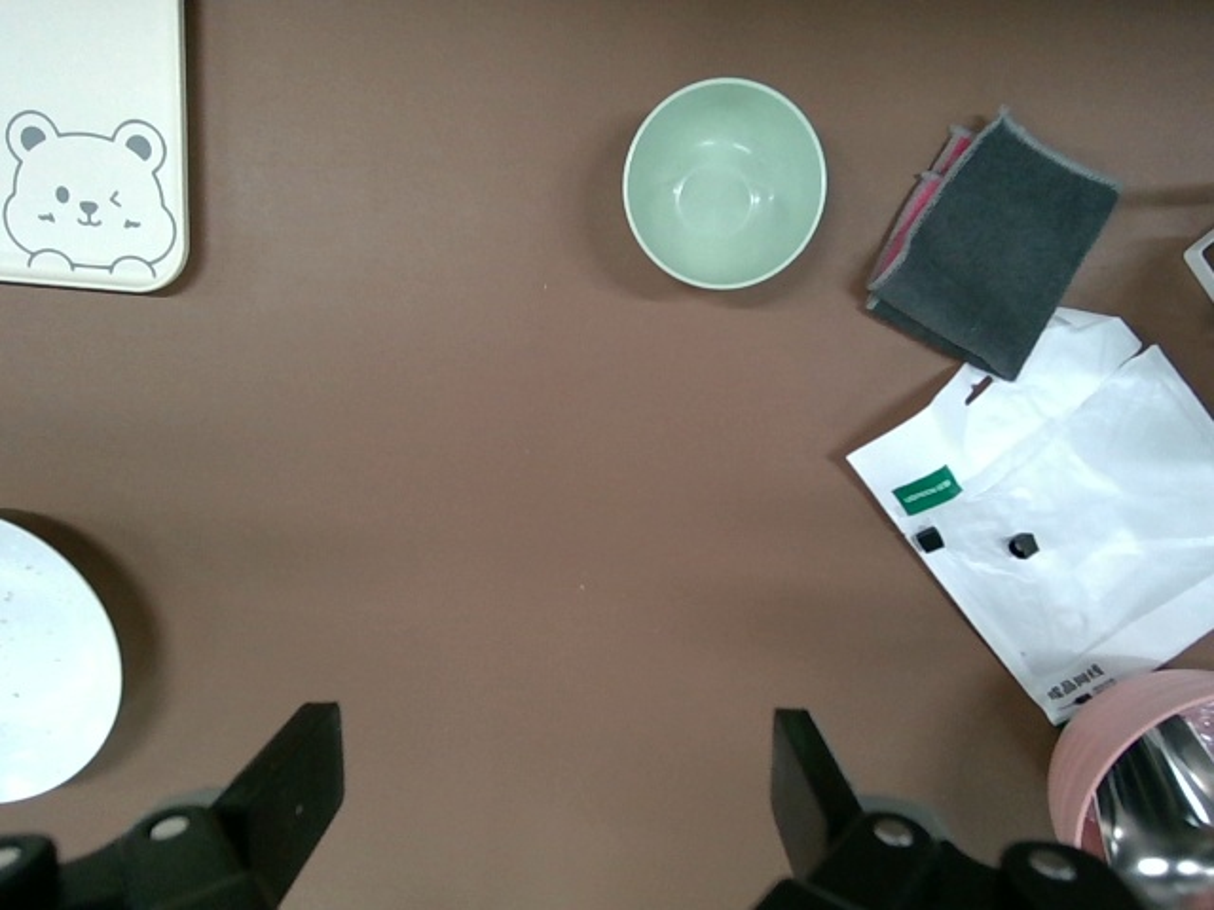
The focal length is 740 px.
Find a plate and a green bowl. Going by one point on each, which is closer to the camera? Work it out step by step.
Plate: pixel (61, 664), depth ≈ 53.8 cm
Green bowl: pixel (727, 165), depth ≈ 47.4 cm
Comparison: 47.4 < 53.8
Closer: green bowl
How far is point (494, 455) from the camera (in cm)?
52.1
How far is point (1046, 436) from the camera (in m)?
0.510
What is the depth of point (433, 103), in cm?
48.1
